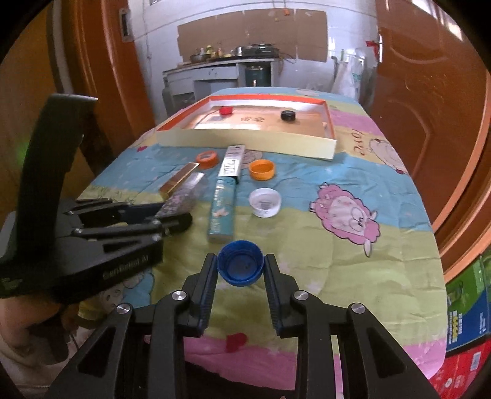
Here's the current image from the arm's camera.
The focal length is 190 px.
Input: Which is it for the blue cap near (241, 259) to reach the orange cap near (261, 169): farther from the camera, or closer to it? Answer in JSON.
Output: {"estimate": "farther"}
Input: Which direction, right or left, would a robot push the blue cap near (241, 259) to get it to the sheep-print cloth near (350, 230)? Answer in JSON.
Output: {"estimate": "right"}
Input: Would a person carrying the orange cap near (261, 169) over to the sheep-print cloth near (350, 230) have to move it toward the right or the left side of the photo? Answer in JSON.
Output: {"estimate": "right"}
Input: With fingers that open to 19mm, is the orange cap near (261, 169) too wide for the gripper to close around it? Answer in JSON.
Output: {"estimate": true}
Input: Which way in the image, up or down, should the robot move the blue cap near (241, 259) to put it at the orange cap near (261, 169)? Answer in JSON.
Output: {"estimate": "up"}
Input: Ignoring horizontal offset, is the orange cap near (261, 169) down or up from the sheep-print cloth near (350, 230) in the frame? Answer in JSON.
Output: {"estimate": "up"}
